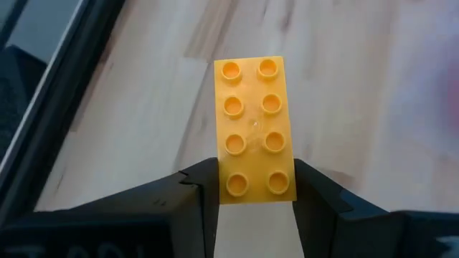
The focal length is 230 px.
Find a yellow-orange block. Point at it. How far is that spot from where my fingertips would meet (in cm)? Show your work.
Where the fingertips would meet: pixel (253, 171), depth ≈ 11.0 cm
Yellow-orange block: pixel (250, 125), depth ≈ 9.6 cm
Ahead = object depth - fingertip depth = 9.6 - 11.0 = -1.4 cm
Right of the fingertips ≈ -0.2 cm
Down from the fingertips ≈ -2.1 cm
Total distance = sqrt(ahead^2 + right^2 + down^2) = sqrt((-1.4)^2 + (-0.2)^2 + (-2.1)^2) = 2.5 cm
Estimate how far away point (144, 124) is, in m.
0.182
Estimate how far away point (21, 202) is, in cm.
17.2
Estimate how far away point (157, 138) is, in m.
0.178
